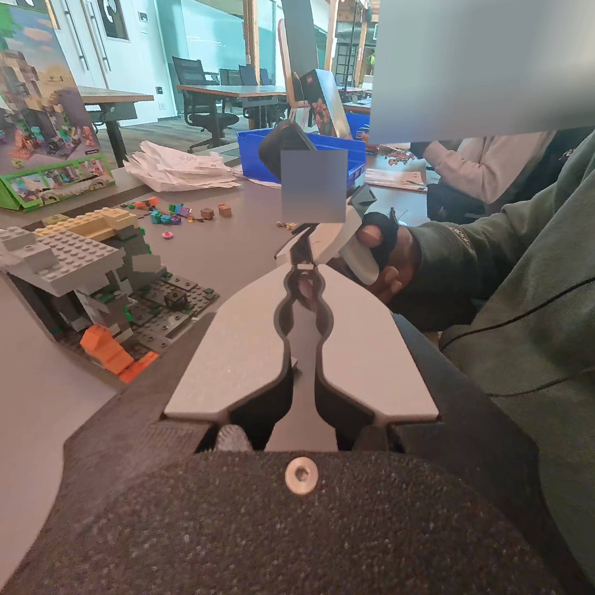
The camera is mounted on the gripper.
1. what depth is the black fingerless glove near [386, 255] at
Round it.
20 cm.
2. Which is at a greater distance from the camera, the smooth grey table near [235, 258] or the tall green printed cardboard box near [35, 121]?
The tall green printed cardboard box.
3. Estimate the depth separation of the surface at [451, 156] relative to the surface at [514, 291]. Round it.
62 cm.
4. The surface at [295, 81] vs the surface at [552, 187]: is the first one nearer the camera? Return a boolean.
False
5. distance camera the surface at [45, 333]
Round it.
26 cm.
